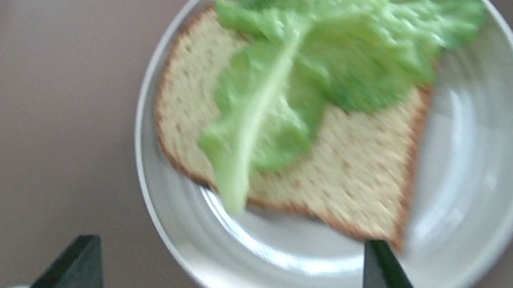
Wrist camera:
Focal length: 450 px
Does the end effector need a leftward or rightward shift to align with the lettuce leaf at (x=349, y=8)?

For the lettuce leaf at (x=349, y=8), it's right.

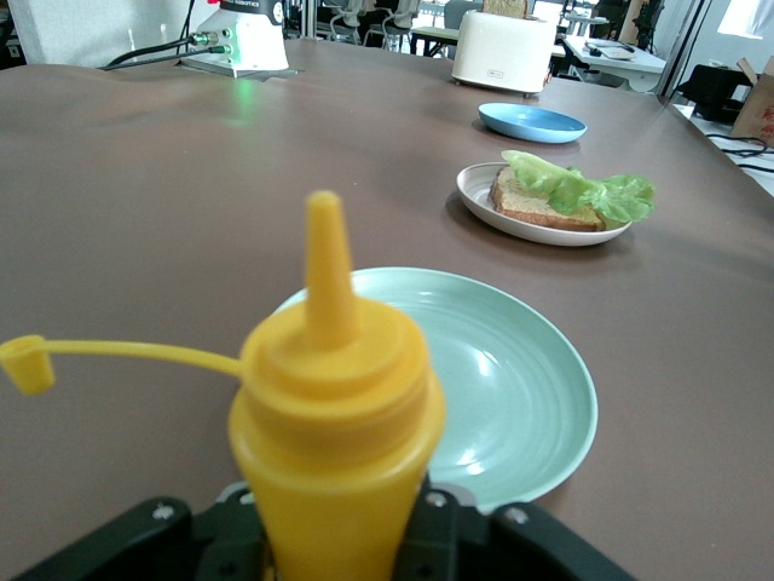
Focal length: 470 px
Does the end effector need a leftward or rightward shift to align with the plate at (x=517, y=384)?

For the plate at (x=517, y=384), it's right.

